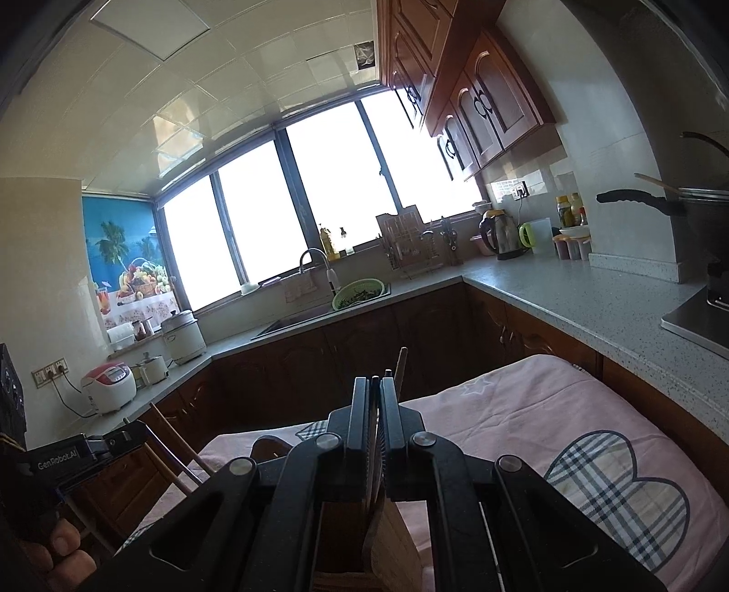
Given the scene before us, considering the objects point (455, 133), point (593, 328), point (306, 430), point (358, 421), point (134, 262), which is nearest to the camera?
point (358, 421)

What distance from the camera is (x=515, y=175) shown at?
1.20 m

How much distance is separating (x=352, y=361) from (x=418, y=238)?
76.2cm

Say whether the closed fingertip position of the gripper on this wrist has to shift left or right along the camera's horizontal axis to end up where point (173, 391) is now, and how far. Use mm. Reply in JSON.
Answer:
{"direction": "left", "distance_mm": 879}

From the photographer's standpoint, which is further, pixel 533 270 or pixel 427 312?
pixel 427 312

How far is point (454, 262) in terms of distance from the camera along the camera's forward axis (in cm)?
148.3

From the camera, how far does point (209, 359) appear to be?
4.304 feet

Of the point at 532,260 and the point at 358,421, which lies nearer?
the point at 358,421

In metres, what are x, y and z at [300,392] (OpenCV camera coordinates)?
(-0.345, 0.402, 1.328)

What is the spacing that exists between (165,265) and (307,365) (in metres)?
1.63

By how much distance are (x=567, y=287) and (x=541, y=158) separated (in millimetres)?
744

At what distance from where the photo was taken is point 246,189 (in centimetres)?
179.1

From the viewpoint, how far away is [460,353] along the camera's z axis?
1223 millimetres

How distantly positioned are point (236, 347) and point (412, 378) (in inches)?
35.15

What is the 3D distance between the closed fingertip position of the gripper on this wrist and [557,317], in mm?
472

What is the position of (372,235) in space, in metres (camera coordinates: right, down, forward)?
(0.018, -0.507, 1.804)

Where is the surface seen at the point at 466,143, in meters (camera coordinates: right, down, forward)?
(0.469, -0.817, 1.124)

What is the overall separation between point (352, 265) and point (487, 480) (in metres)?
1.69

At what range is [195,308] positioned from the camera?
197.8 centimetres

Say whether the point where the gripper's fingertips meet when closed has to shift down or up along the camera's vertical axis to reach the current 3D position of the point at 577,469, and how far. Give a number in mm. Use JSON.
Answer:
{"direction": "down", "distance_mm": 123}

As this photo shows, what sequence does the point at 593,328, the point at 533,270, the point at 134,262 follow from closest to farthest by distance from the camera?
the point at 593,328
the point at 533,270
the point at 134,262

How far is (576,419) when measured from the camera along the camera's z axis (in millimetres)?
254

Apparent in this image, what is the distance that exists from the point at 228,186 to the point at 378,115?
122.9 cm

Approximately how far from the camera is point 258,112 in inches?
56.95

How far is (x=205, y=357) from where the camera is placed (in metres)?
1.34

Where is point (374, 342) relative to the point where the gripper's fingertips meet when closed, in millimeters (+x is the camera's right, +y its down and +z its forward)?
(19, 101, 1126)

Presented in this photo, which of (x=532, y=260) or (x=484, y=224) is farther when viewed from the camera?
(x=484, y=224)
